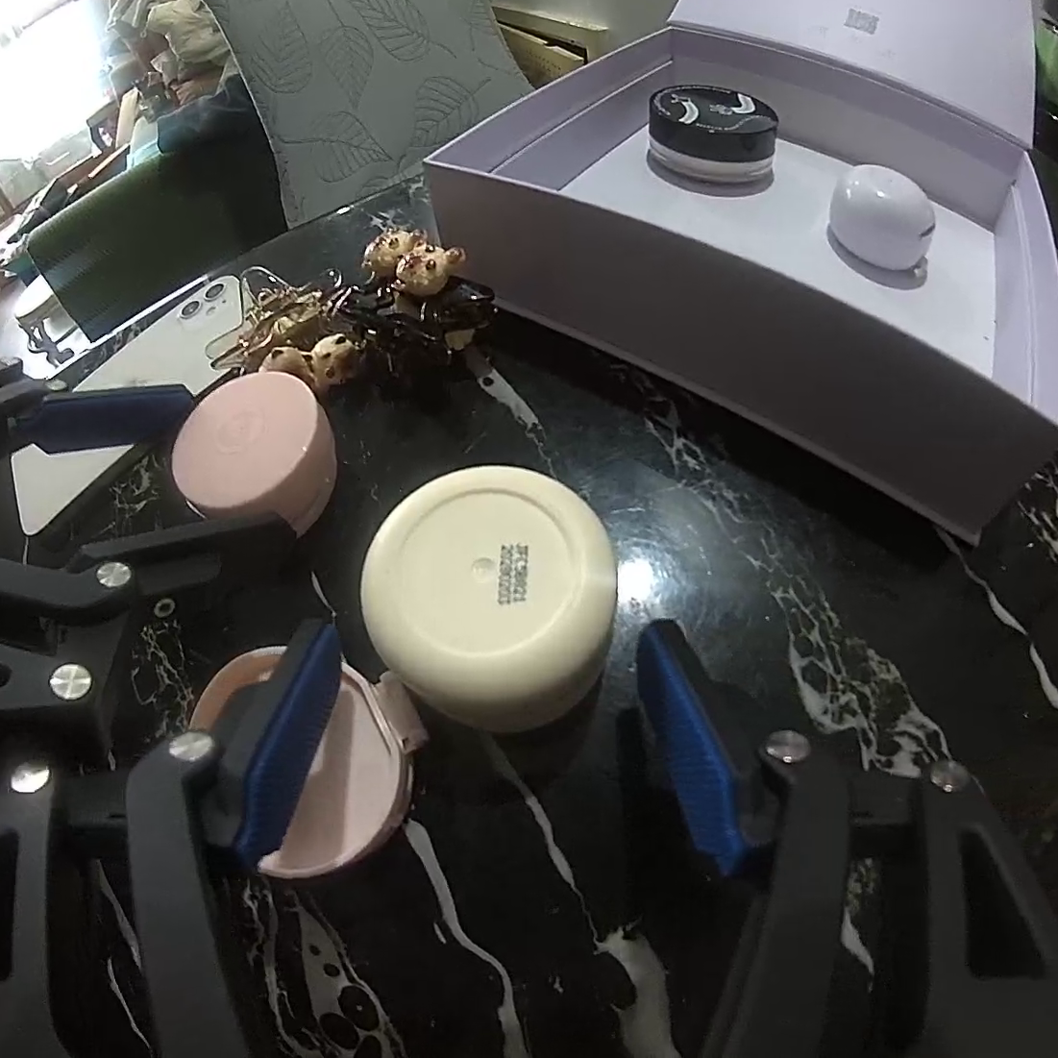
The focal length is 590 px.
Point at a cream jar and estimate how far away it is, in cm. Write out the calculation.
Position in the image: (492, 593)
Endpoints: (365, 561), (612, 630)
Apparent size = sqrt((612 - 365)^2 + (630 - 561)^2) = 256 px
True size: about 5.2 cm
Depth = focal length * true size / apparent size = 590 * 5.2 / 256 = 12.0 cm
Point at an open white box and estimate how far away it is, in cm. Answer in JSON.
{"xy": [733, 346], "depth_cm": 16.5}
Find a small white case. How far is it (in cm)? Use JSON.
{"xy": [882, 213], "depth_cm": 18.5}
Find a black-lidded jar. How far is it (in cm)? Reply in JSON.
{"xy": [713, 130], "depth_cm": 22.7}
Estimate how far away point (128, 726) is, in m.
0.153
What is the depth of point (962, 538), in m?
0.145
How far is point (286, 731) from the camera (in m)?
0.087
